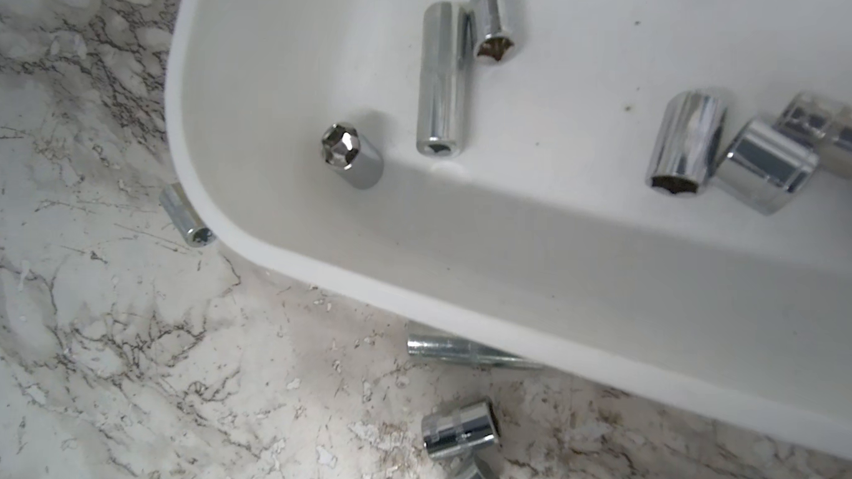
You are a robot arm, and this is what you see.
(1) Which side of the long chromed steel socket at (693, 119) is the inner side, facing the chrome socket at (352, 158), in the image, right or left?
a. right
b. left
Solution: b. left
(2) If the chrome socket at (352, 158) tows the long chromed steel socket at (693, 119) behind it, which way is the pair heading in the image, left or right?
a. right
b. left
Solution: b. left
